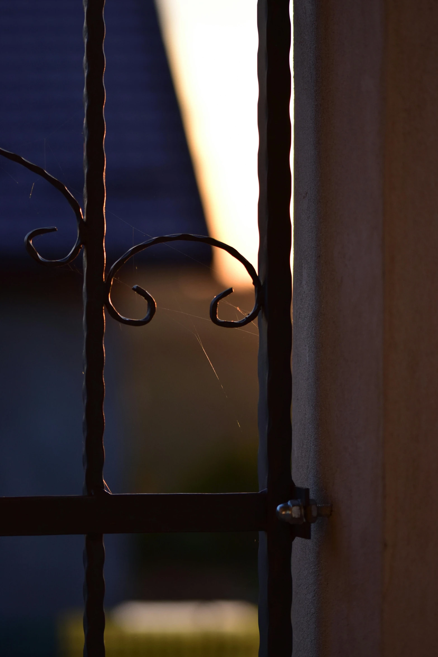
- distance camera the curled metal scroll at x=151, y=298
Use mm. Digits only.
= 691
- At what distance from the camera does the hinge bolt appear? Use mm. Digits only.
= 673
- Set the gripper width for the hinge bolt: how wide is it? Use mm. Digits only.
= 18
